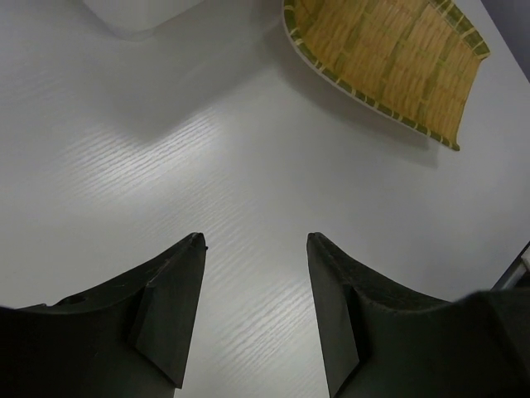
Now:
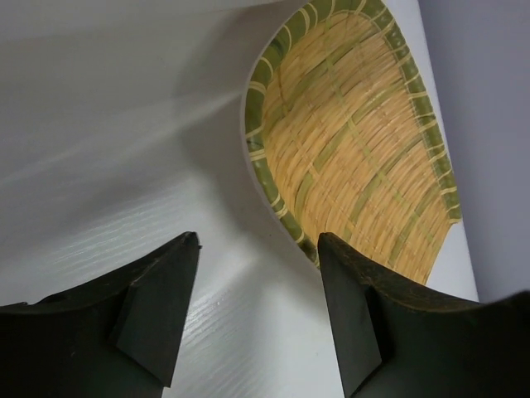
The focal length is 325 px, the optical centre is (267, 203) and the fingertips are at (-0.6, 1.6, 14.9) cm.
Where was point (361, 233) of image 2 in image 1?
[394, 83]
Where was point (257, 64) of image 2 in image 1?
out of view
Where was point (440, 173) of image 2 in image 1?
[454, 22]
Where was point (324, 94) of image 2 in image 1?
[338, 1]
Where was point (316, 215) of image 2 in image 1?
[354, 77]
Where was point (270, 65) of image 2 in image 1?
out of view
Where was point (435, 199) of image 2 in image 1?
[456, 43]
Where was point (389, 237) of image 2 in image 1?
[420, 81]
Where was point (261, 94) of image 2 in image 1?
[291, 11]
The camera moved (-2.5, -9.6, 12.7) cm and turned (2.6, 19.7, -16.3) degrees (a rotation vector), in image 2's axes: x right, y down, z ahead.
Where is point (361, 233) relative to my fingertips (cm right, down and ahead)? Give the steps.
Same point in image 1: (394, 83)
Lens distortion: small
Corrected for the turn = (394, 83) rotated by (-2.6, -19.7, 16.3) degrees = (300, 130)
Shift in y = 130 − 233 = -103 px
Pixels from centre = 130 − 203 = -73 px
Depth = (focal length × move down − pixels from centre × move ahead) ÷ shift = (325 × (-9.6) − (-73) × 12.7) ÷ (-103) = (-3120 − (-927.1)) ÷ (-103) = -2192.9 ÷ (-103) = 21.3 cm
Right of the camera = (x − centre x) × depth ÷ focal length = (361 − 267) × 21.3 ÷ 325 = 6.2 cm
Down from the camera = (y − centre y) × depth ÷ focal length = (233 − 203) × 21.3 ÷ 325 = 2.0 cm
From the fingertips = (right, down, depth) − fingertips = (6.2, 2.0, 21.3) − (-0.6, 1.6, 14.9) = (6.8, 0.4, 6.4) cm
Would closing now pinch that exact spot? no
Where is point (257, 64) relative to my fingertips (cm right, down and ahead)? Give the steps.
Same point in image 1: out of view, so can't triangulate
Depth ≈ 13.3 cm
Right of the camera = (x − centre x) × depth ÷ focal length = (257 − 267) × 13.3 ÷ 325 = -0.4 cm
Down from the camera = (y − centre y) × depth ÷ focal length = (64 − 203) × 13.3 ÷ 325 = -5.7 cm
From the fingertips = (right, down, depth) − fingertips = (-0.4, -5.7, 13.3) − (-0.6, 1.6, 14.9) = (0.2, -7.3, -1.6) cm
Would closing now pinch that exact spot? no
